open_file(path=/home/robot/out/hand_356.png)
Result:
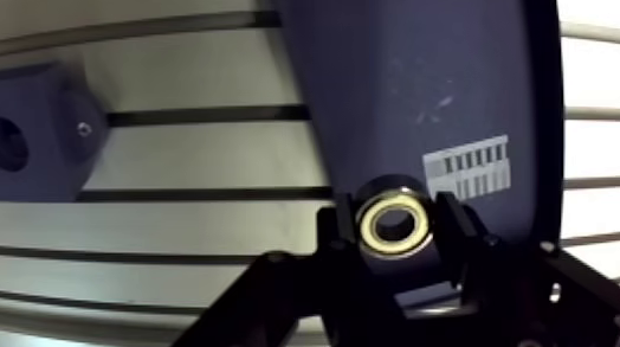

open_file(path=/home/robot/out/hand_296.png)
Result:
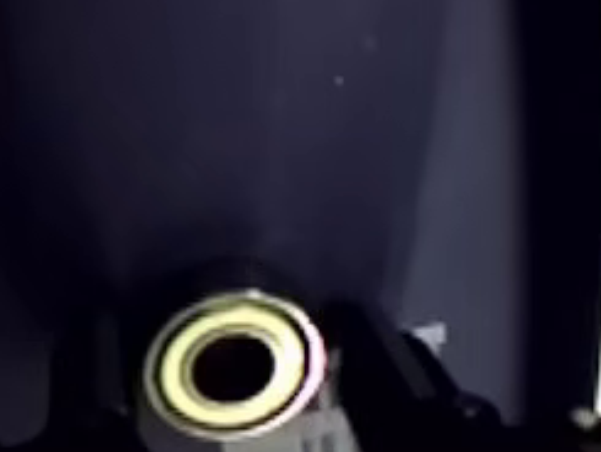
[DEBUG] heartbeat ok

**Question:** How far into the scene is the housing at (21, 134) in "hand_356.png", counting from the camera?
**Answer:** 0.230 m

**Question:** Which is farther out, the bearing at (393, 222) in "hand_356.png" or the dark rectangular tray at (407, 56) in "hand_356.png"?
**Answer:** The dark rectangular tray

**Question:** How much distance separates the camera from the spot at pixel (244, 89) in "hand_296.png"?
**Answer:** 0.161 m

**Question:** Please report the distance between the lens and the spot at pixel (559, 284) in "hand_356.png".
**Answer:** 0.118 m

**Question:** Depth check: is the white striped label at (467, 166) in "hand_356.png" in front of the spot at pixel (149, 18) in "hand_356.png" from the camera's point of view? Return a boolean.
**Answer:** False

